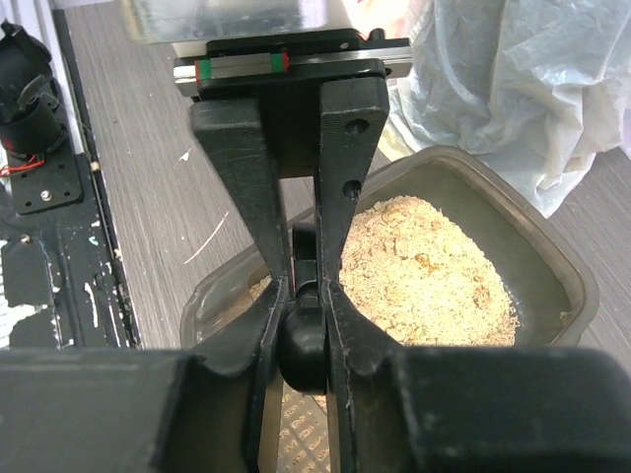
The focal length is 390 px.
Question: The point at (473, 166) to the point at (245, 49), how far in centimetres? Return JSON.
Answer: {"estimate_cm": 31.1}

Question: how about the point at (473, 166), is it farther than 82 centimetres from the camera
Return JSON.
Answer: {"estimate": false}

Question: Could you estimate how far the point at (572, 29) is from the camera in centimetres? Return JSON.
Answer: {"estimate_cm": 28.3}

